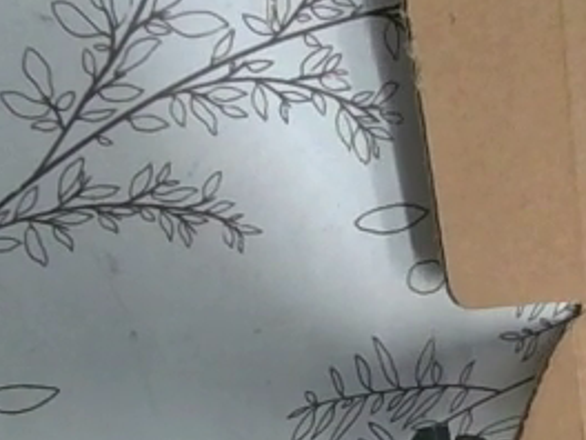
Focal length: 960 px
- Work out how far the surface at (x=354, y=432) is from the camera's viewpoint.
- 0.147 m.
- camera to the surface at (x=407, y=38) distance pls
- 0.134 m.
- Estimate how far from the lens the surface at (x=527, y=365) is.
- 0.155 m.
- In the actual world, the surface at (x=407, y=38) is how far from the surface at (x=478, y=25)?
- 0.010 m.
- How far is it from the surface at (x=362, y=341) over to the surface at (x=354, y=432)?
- 0.015 m.
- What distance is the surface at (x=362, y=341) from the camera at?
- 0.144 m.
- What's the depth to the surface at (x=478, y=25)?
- 0.133 m.
